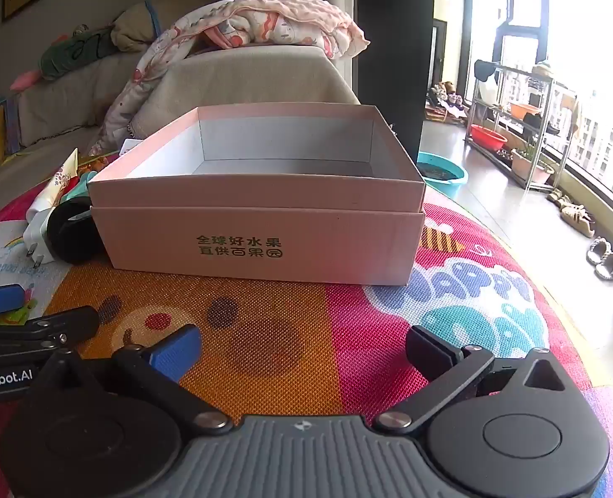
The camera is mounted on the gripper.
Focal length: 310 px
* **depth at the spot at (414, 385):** 13 centimeters
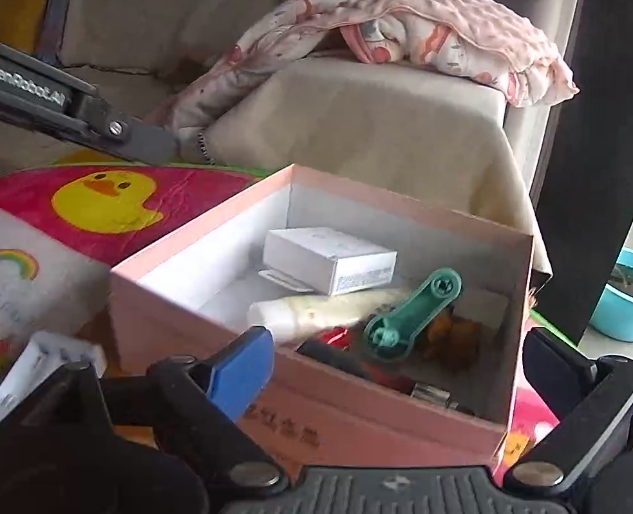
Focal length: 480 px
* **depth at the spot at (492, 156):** 44 centimeters
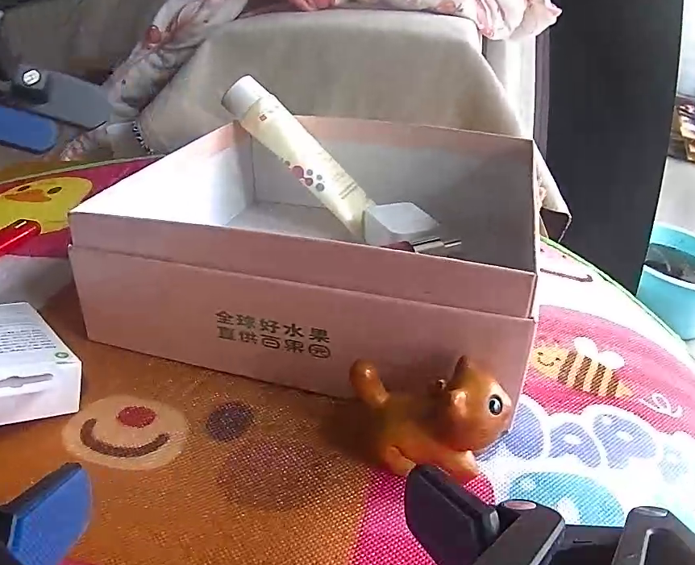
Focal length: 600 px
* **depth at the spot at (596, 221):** 106 centimeters
